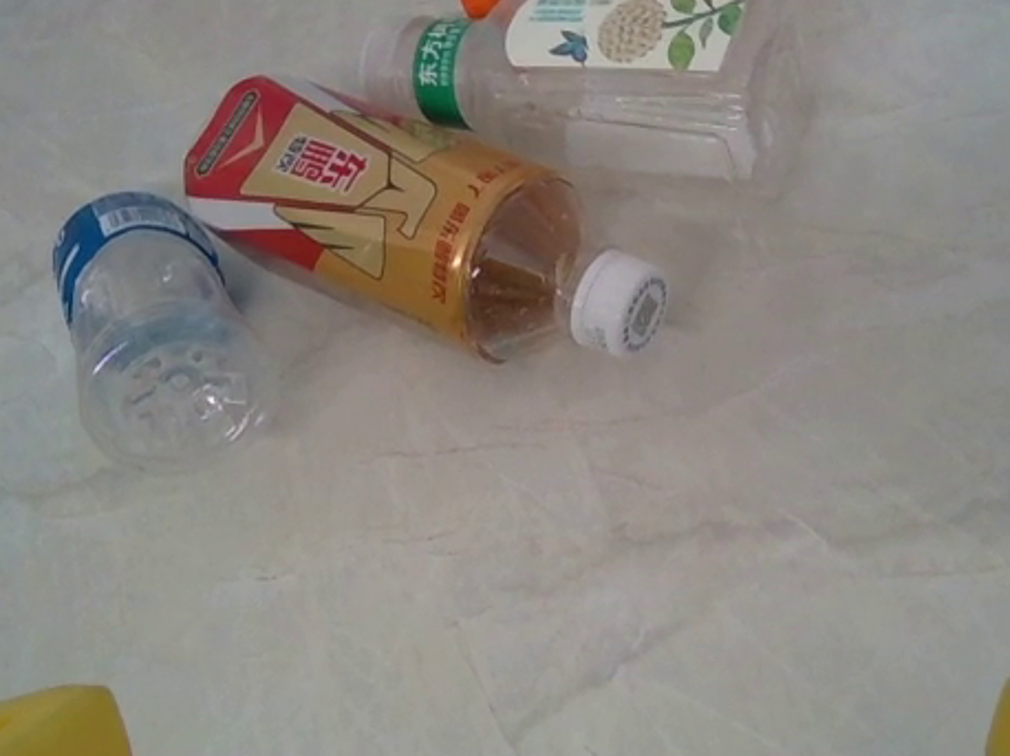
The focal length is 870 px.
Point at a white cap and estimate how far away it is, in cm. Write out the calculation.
Location: (622, 292)
Edges: (603, 350), (634, 258)
Size in the image = sqrt((634 - 603)^2 + (350 - 258)^2) = 97 px
True size: about 2.8 cm
Distance from the camera = focal length * true size / size in the image = 870 * 2.8 / 97 = 25.1 cm
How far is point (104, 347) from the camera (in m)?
0.29
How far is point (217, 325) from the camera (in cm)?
29.2
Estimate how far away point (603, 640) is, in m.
0.27
